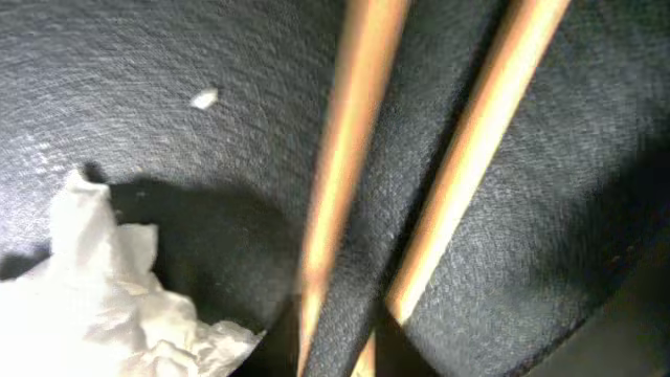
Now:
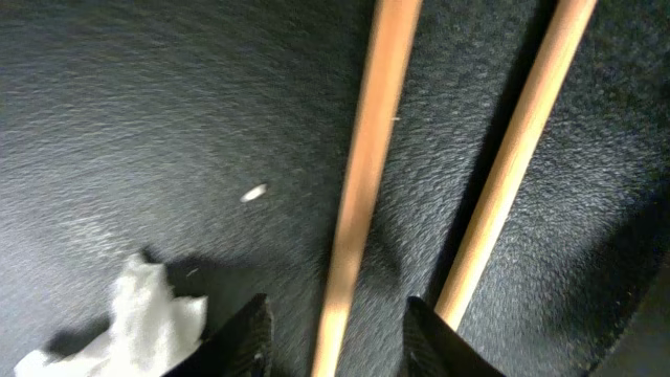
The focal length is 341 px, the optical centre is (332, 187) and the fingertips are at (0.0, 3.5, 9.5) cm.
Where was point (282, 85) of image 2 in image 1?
out of view
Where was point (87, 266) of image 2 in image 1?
[24, 183]
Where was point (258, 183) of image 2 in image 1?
[208, 87]
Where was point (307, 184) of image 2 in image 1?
[267, 93]
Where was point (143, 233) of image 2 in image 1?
[83, 145]
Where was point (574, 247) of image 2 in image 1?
[575, 188]
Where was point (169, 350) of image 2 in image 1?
[115, 279]
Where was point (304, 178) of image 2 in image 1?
[263, 84]
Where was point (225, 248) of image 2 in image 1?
[175, 168]
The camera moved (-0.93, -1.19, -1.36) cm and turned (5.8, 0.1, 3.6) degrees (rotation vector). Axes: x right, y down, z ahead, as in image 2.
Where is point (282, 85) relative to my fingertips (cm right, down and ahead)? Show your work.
Match in image 1: out of view, so can't triangulate
Estimated depth ≈ 8.3 cm
Right of the camera = (x - centre x) * depth / focal length = (282 - 332) * 8.3 / 341 = -1.2 cm
Down from the camera = (y - centre y) * depth / focal length = (85 - 187) * 8.3 / 341 = -2.5 cm
Offset = (right, down, depth) - fingertips = (-1.2, -2.5, 8.3) - (0.0, 3.5, 9.5) = (-1.2, -6.0, -1.2) cm
Between the fingers? no
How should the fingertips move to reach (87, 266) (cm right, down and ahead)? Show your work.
Match in image 1: (24, 183)
Lens distortion: small
Corrected for the turn = (24, 183) rotated by (-5.8, -0.1, -3.6) degrees = (22, 237)
Parallax in x = 22 - 87 = -65 px
Pixels from centre = 22 - 332 = -310 px
Depth = (focal length * move right - pixels from centre * move ahead) / parallax = (341 * (-0.93) - (-310) * (-1.36)) / (-65) = (-317.13 - 421.6) / (-65) = -738.73 / (-65) = 11.4 cm
Right of the camera = (x - centre x) * depth / focal length = (87 - 332) * 11.4 / 341 = -8.2 cm
Down from the camera = (y - centre y) * depth / focal length = (266 - 187) * 11.4 / 341 = 2.6 cm
Offset = (right, down, depth) - fingertips = (-8.2, 2.6, 11.4) - (0.0, 3.5, 9.5) = (-8.2, -0.9, 1.9) cm
Between the fingers? no
